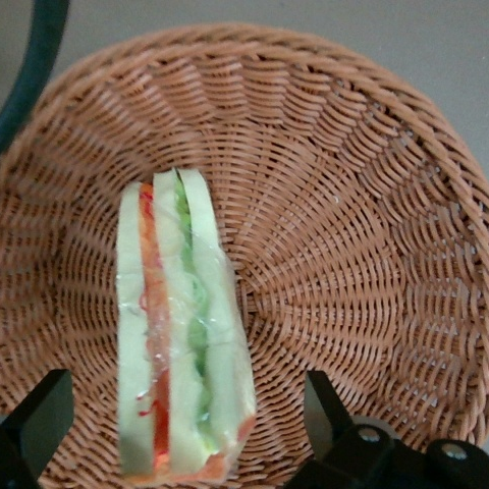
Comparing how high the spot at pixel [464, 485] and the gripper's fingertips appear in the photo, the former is lower.
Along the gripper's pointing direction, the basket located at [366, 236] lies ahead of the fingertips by 7.6 cm.
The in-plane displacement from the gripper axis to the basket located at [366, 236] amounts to 9.8 cm right and 4.8 cm up.
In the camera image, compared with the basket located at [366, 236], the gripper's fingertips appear lower.
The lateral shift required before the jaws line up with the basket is 9.8 cm right.
